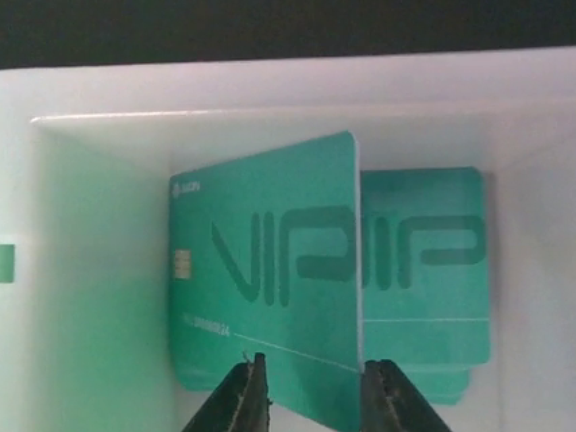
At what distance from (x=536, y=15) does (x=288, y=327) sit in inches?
4.93

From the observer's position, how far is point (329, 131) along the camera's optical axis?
0.326 feet

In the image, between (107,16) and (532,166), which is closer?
(532,166)

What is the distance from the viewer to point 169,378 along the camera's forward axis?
0.156 m

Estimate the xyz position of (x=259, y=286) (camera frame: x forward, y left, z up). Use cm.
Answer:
(12.2, 0.7, -1.6)

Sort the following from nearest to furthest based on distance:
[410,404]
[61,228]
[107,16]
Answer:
[410,404]
[61,228]
[107,16]

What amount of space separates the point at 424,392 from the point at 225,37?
12.5cm

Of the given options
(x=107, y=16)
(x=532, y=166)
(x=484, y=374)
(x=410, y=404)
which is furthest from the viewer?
(x=107, y=16)

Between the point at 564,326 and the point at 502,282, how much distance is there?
4.2cm

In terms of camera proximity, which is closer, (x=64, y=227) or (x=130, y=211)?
(x=64, y=227)

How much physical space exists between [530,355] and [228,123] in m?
0.093

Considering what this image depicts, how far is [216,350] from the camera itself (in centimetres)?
14.2

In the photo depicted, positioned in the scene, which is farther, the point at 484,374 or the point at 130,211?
the point at 484,374

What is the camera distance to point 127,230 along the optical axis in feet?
0.422

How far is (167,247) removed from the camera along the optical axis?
15.6 centimetres

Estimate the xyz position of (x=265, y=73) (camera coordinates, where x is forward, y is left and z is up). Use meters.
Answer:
(0.090, 0.004, 0.024)

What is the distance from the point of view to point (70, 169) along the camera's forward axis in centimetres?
10.3

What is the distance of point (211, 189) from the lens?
0.453ft

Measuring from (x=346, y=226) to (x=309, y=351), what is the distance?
0.027m

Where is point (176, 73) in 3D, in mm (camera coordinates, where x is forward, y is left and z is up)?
(91, 19, 25)

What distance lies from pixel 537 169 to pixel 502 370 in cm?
6.2

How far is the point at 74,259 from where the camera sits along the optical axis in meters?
0.106

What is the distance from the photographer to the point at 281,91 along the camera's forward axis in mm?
89
